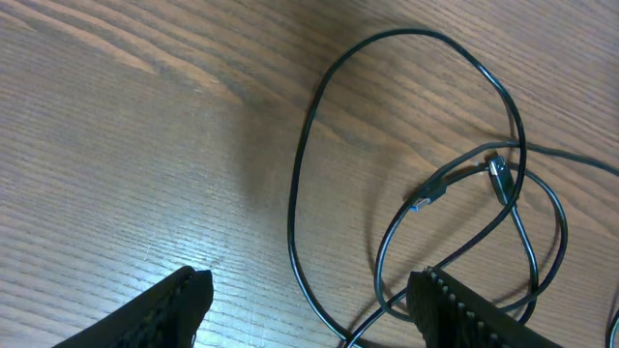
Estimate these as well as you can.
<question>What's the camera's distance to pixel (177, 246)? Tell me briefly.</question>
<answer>Maybe 8.2 inches.</answer>
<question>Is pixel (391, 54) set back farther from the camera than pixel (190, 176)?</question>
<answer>yes</answer>
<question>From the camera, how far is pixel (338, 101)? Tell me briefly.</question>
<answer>Pixel (338, 101) sits about 9.1 inches away.</answer>
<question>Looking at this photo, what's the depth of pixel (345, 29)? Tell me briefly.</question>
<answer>The camera is 9.2 inches from pixel (345, 29).</answer>
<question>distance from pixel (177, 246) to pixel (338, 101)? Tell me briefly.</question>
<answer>Somewhere around 5.9 inches.</answer>
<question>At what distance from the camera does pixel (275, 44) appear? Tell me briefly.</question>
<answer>It's roughly 8.8 inches from the lens.</answer>
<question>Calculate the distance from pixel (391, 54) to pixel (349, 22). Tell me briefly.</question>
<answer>It's about 1.6 inches.</answer>
